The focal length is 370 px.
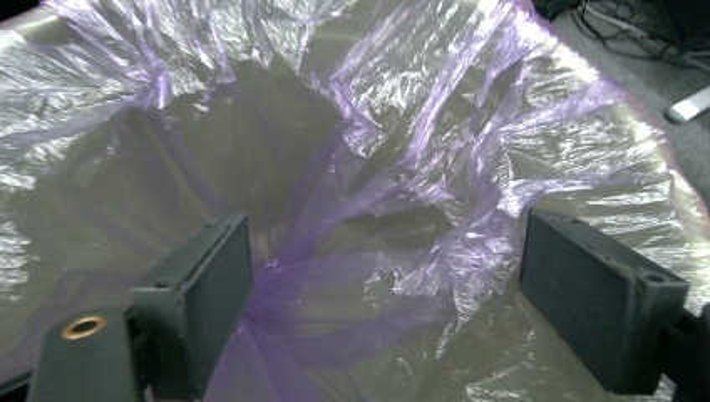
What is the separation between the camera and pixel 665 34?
1488 millimetres

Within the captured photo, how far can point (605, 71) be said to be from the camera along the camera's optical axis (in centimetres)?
141.5

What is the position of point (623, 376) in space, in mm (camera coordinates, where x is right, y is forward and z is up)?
(49, 65, -32)

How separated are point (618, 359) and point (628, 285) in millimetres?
14

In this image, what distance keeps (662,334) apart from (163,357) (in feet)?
0.283

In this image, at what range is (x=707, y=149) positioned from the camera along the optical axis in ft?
4.150

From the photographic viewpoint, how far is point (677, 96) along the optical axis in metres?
1.365

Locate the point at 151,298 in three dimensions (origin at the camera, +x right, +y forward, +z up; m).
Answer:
(-0.034, 0.062, -0.017)

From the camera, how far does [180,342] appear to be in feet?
0.207

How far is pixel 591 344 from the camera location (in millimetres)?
72

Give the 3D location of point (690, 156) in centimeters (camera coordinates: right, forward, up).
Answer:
(116.1, 124.8, 15.3)

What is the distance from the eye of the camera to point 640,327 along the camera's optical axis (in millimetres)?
62

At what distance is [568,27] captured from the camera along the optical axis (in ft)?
5.009

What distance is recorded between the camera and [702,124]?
51.73 inches
